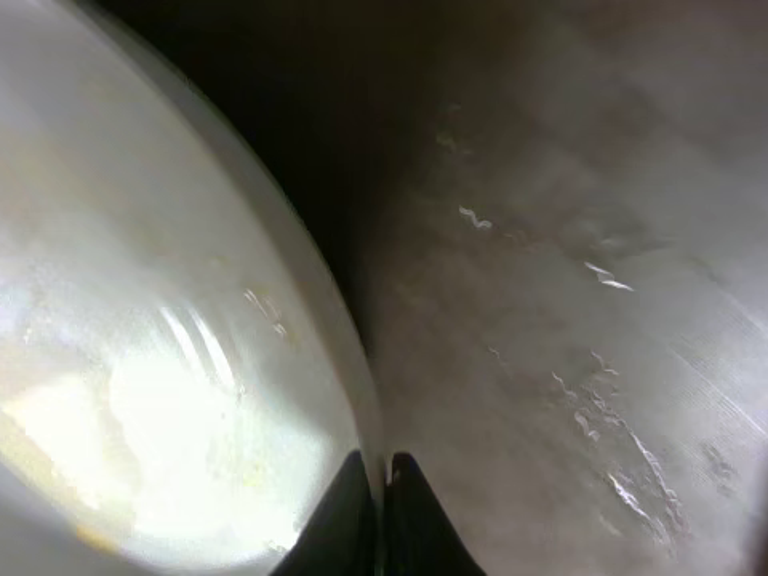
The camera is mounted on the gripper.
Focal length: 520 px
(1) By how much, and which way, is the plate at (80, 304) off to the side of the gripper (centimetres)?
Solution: Something like 6.8 cm to the left.
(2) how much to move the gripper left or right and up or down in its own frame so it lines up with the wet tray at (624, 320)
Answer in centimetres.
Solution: It's 4.4 cm to the right and 2.7 cm up.
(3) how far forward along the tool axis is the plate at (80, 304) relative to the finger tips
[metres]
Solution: Something like 0.032 m.
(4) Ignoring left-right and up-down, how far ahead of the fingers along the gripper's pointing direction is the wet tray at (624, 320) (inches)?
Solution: Looks like 0.4 in.
